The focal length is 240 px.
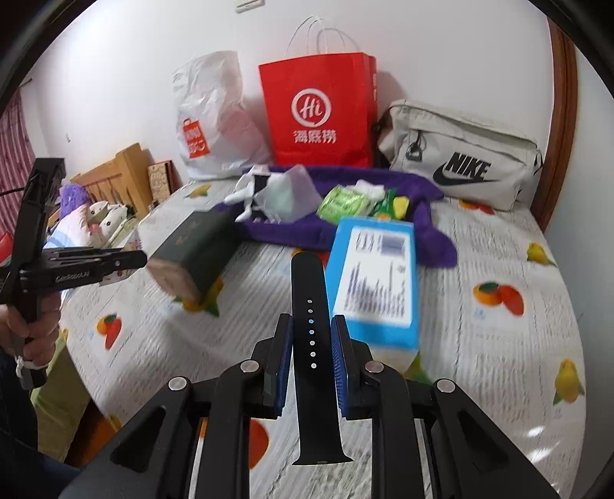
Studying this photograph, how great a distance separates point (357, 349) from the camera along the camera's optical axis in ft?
0.29

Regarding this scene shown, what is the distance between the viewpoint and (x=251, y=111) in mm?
562

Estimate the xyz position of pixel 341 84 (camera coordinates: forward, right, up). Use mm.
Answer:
(357, 57, 337)

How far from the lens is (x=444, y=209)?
385 mm

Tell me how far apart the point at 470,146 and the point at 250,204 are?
421 mm

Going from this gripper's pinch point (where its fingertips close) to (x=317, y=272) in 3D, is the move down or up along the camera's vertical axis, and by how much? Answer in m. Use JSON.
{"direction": "up", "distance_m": 0.029}

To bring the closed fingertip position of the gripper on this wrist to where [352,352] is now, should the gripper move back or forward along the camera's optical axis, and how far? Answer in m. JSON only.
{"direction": "back", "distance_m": 0.044}

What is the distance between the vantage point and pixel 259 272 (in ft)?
1.02

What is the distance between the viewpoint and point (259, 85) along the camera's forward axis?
0.51 meters

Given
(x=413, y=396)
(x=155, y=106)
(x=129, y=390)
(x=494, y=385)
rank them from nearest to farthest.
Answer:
(x=413, y=396), (x=494, y=385), (x=129, y=390), (x=155, y=106)

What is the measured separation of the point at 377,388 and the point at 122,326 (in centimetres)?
34.9

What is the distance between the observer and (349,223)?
10.55 inches

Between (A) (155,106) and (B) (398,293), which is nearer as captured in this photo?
(B) (398,293)

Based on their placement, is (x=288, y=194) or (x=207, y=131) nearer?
(x=288, y=194)

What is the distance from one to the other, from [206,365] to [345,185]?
0.40 meters

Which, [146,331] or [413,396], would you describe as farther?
[146,331]

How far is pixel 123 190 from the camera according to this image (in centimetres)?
90.6

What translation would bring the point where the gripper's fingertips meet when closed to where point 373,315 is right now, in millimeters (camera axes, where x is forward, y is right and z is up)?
(51, 48, -7)

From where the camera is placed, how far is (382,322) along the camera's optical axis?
0.573ft

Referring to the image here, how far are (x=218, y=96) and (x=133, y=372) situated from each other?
0.53m

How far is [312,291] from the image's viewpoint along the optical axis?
13.7cm

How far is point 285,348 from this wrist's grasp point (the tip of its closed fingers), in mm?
40

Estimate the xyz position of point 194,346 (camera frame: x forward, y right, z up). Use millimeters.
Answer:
(232, -133, -97)

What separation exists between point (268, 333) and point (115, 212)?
4.309 feet

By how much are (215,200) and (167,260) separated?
265 mm

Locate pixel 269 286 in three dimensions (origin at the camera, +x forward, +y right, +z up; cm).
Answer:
(28.9, -5.3, -3.2)

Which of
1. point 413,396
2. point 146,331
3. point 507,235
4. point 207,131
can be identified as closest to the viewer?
point 413,396
